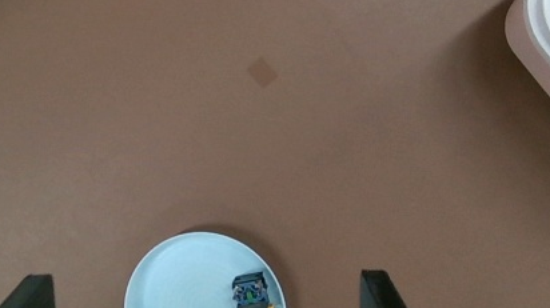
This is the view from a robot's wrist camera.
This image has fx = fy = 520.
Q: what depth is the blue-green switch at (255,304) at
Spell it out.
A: five hundred fifty-eight millimetres
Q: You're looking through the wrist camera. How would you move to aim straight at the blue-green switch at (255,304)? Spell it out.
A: right twenty-three millimetres / down two hundred nine millimetres
